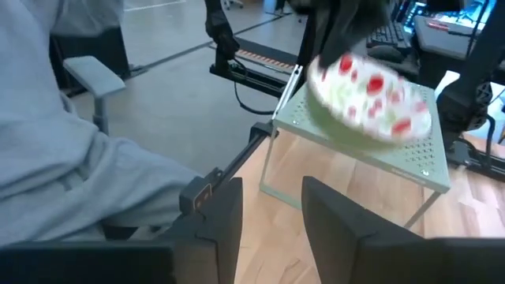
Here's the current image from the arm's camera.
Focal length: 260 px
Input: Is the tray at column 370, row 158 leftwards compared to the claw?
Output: No
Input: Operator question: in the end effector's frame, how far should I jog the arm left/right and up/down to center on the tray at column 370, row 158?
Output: Right: 14.5 cm and down: 7.7 cm
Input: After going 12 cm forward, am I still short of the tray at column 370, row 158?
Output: Yes
